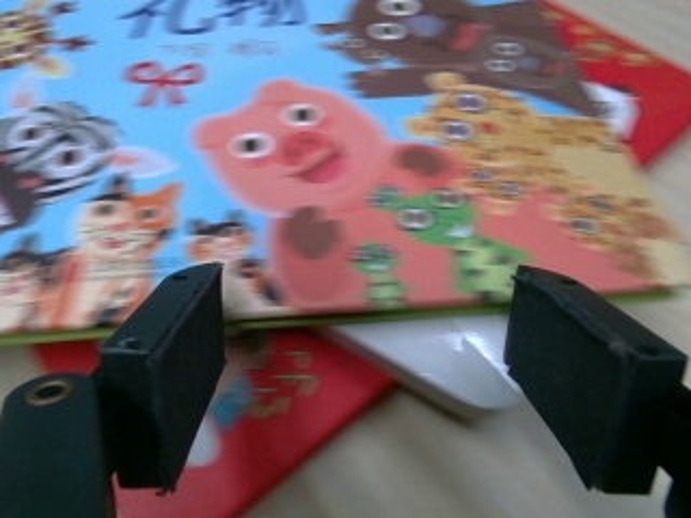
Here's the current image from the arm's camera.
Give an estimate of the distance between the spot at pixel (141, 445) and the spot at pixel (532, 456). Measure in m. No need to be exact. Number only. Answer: 0.10
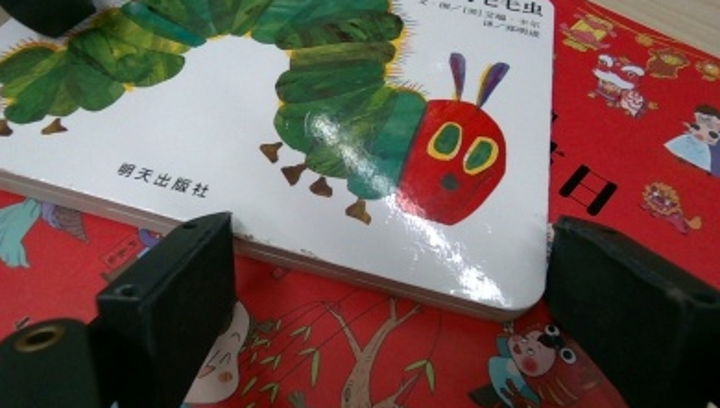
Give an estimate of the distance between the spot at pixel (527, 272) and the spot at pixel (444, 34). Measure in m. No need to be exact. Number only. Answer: 0.08
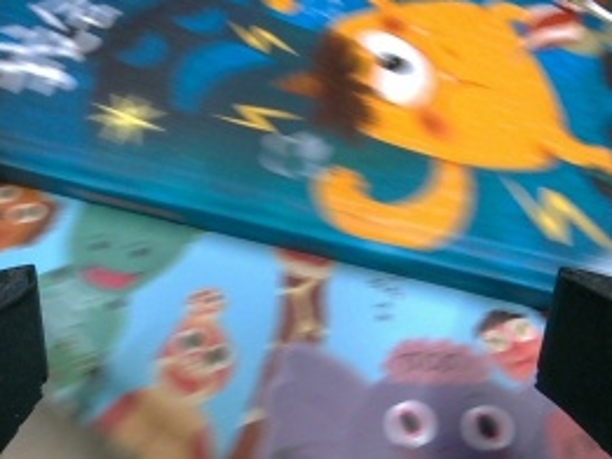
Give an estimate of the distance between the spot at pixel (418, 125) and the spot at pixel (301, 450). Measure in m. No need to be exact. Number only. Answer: 0.09
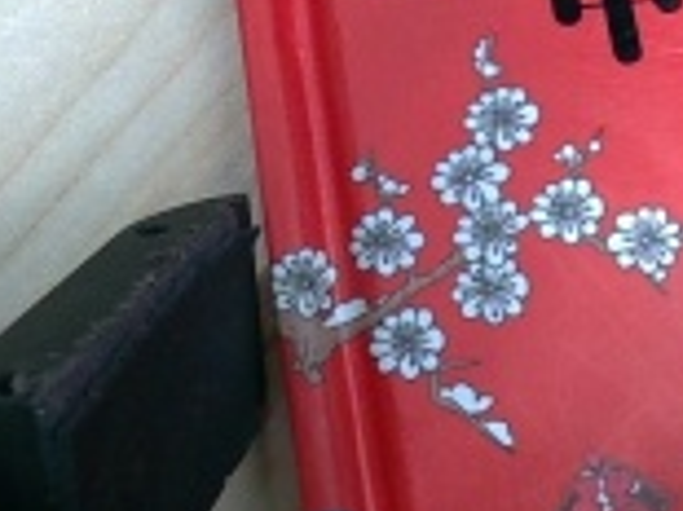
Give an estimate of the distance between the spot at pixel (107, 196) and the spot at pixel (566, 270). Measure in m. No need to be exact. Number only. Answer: 0.05
